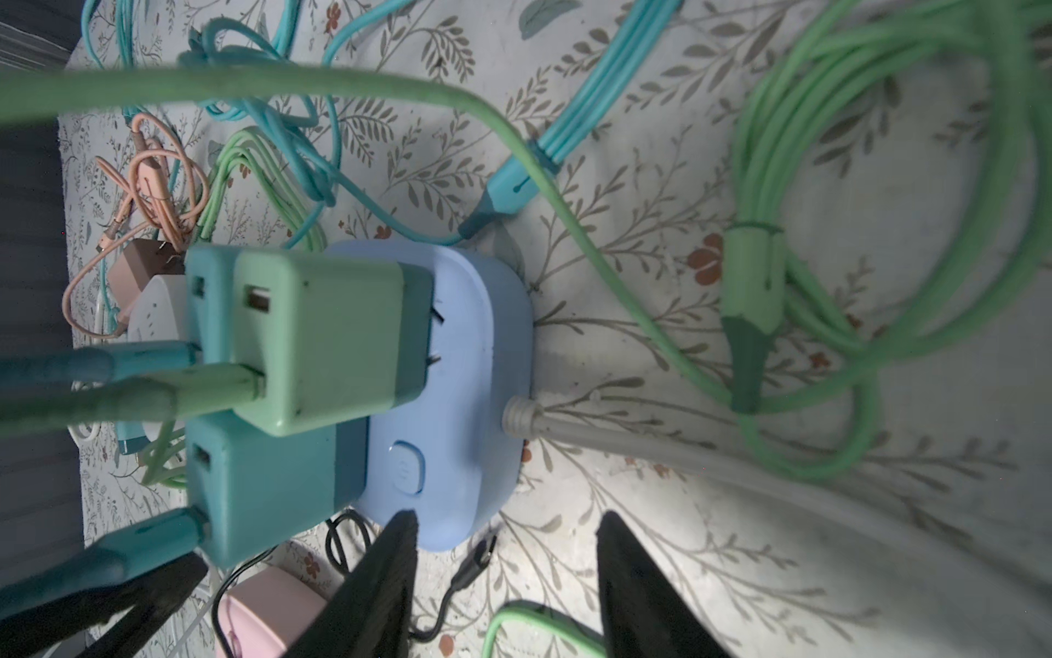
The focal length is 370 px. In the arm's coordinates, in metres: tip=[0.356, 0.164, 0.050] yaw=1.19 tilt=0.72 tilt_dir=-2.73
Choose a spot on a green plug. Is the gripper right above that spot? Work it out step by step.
Green plug: pixel (754, 243)
Spot straight below the gripper: (565, 476)
Gap right in the picture ~ 0.054 m
Gap up in the picture ~ 0.066 m
Picture right, in the arm's axes = (cos(yaw), sin(yaw)) = (cos(1.19), sin(1.19)) = (0.372, 0.928)
Picture up, in the arm's axes = (-sin(yaw), cos(yaw)) = (-0.928, 0.372)
Move = gap right * picture right + gap up * picture up = 0.054 * (0.372, 0.928) + 0.066 * (-0.928, 0.372) = (-0.041, 0.075) m
New position = tip + move = (0.356, 0.164) + (-0.041, 0.075) = (0.315, 0.239) m
Distance to move = sqrt((-0.041)**2 + 0.075**2) = 0.085 m
Lined up (within 0.02 m)? 0.085 >= 0.02, so no
